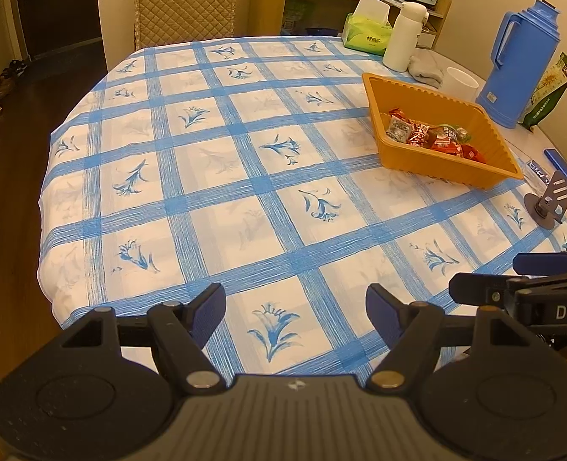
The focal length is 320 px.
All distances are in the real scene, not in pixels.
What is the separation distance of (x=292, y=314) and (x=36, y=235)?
1.379 metres

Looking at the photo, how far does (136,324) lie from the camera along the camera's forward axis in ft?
0.298

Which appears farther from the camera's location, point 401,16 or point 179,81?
point 401,16

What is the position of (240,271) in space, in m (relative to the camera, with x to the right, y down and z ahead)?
(-0.046, 0.043, 0.334)

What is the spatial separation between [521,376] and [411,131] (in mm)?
513

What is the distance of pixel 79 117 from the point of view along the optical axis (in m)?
0.445

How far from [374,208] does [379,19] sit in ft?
1.994

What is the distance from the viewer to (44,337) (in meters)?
0.884

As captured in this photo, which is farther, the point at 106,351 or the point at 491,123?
the point at 491,123

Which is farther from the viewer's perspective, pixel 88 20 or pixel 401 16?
pixel 88 20

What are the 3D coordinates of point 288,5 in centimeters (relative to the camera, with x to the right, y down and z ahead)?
(1.7, -112.2, 129.2)

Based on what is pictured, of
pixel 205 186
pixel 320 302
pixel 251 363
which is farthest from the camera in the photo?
pixel 205 186

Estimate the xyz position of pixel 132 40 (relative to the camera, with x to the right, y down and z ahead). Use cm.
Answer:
(-73.5, -88.9, 117.8)

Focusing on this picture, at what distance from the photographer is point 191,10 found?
102.5 centimetres

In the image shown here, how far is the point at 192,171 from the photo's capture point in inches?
15.95

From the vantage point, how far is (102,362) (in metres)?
0.062

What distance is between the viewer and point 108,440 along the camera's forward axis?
4.0 cm

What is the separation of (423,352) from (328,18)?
180.6 centimetres

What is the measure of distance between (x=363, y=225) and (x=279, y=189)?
0.117 m

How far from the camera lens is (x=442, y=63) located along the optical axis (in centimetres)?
81.0

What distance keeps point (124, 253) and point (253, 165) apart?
207mm

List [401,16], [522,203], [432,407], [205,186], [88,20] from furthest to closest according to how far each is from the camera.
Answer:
[88,20], [401,16], [522,203], [205,186], [432,407]

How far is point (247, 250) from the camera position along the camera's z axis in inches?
13.74
